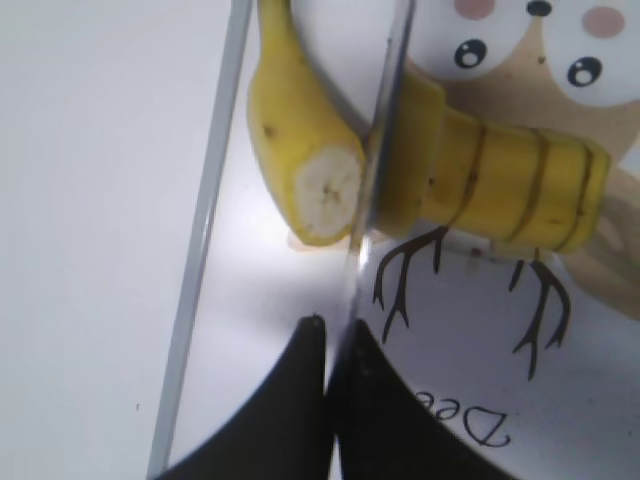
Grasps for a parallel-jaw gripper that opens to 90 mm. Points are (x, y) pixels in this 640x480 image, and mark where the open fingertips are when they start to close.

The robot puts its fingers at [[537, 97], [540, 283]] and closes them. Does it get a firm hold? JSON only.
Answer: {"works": true}

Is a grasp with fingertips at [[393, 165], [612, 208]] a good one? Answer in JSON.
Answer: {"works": false, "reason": "finger_hits_object"}

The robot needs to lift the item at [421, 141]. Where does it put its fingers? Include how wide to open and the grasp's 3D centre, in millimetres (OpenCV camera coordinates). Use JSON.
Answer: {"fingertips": [[470, 268], [486, 94]], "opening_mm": 61, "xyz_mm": [56, -14, 174]}

